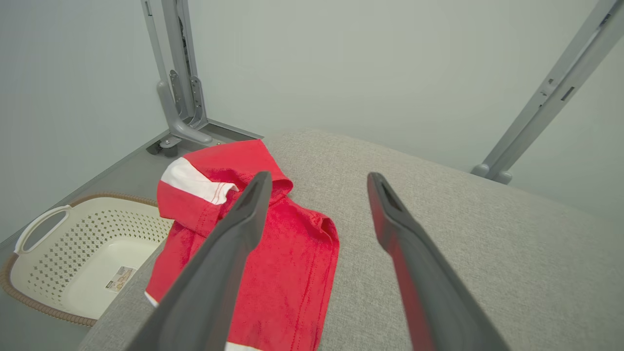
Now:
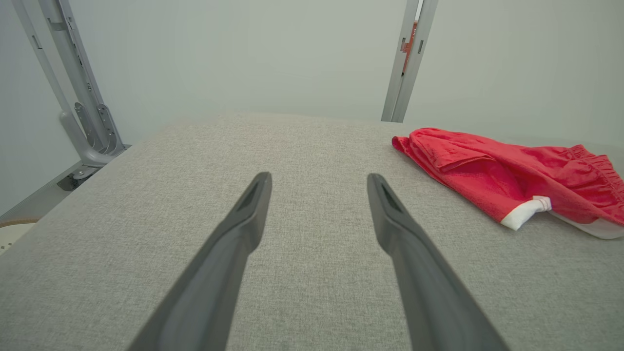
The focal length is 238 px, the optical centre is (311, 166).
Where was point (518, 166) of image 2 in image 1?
out of view
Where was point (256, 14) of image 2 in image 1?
[380, 17]
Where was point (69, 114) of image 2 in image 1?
[165, 84]
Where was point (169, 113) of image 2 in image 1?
[257, 101]
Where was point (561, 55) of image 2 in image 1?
out of view
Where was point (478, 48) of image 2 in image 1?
out of view
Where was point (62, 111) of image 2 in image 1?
[160, 81]
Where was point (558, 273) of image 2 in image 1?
out of view
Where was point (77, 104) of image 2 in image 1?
[172, 72]
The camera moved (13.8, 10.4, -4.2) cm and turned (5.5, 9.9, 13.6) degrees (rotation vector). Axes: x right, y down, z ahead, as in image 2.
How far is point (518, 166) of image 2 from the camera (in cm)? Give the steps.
In image 1: out of view, so can't triangulate
Estimated depth ≈ 25.9 cm
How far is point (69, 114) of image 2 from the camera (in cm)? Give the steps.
In image 1: (165, 84)
Lens distortion: too large to triangulate
Estimated depth ≈ 74.7 cm
